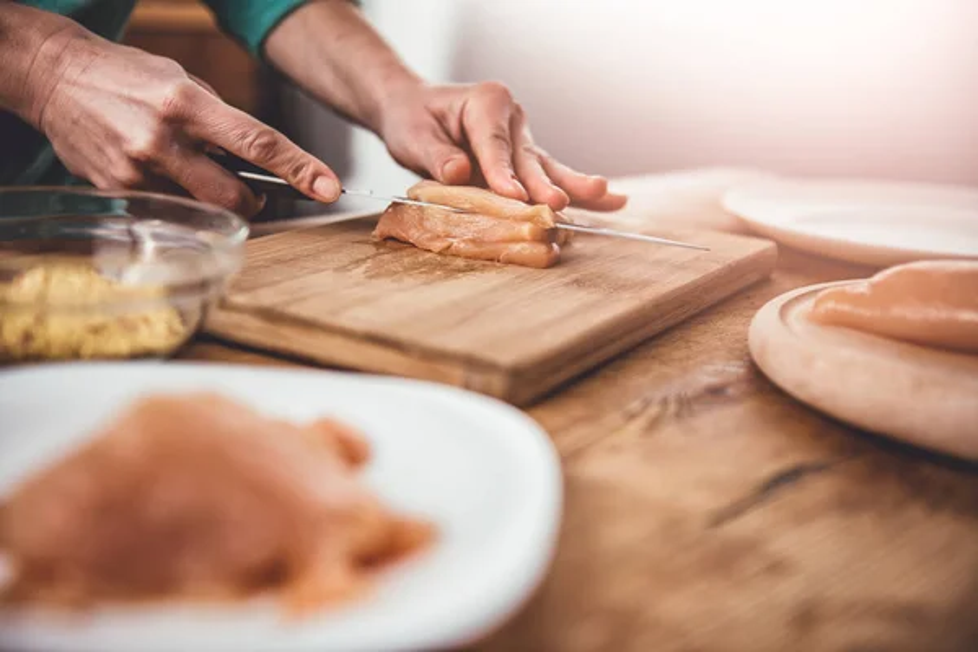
Question: Which has the lower depth value, the spot at pixel (180, 243) or the knife? Answer in a sentence.
Answer: Of the spot at pixel (180, 243) and the knife, the lower depth value goes to the spot at pixel (180, 243).

Question: How far from the camera would you say the raw chicken piece at (476, 225) is in mm? Answer in a sentence.
Answer: The raw chicken piece at (476, 225) has a depth from the camera of 779 mm.

Question: If I drew a straight line from the knife at (292, 193) to the raw chicken piece at (476, 225), how long would it be in mm? Answer in a sentence.
Answer: Going straight from the knife at (292, 193) to the raw chicken piece at (476, 225) covers 114 mm.

Question: the depth at the spot at pixel (682, 525) in mm? Answer in a sentence.
Answer: The image puts the spot at pixel (682, 525) at a depth of 536 mm.

Question: Which one is closer to the lens, the spot at pixel (396, 419) or the spot at pixel (317, 77), in this image? Answer in a sentence.
Answer: In this photo, of the spot at pixel (396, 419) and the spot at pixel (317, 77), the one closer to the camera is the spot at pixel (396, 419).

